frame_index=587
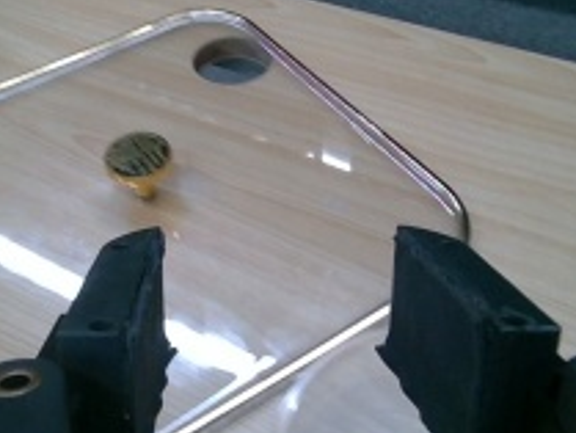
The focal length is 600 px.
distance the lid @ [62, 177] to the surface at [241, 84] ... 12 cm
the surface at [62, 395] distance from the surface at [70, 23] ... 40 cm
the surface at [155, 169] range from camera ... 28 cm
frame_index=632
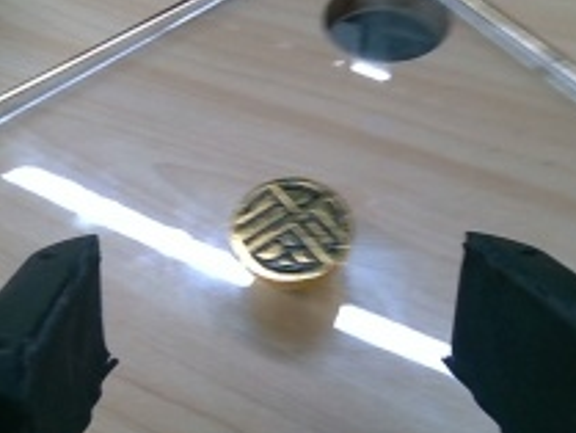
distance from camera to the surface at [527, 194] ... 20 cm
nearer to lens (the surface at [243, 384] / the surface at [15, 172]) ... the surface at [243, 384]
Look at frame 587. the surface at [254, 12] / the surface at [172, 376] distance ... 27 cm
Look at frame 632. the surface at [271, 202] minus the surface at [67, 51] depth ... -8 cm
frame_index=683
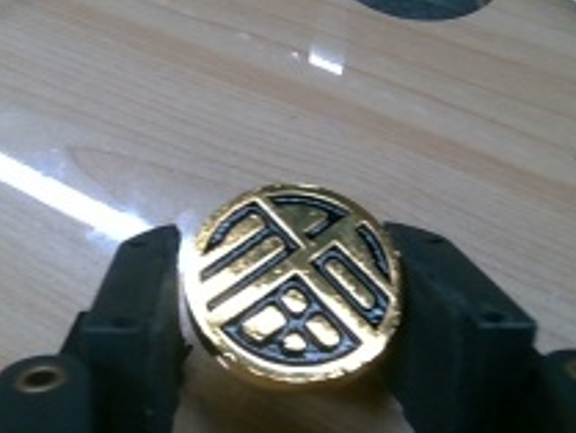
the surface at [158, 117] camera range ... 14 cm
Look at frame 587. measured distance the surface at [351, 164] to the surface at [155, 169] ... 11 cm
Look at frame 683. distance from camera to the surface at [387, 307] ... 8 cm
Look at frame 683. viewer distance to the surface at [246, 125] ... 14 cm
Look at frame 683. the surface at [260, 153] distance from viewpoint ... 14 cm
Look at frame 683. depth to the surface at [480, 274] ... 8 cm
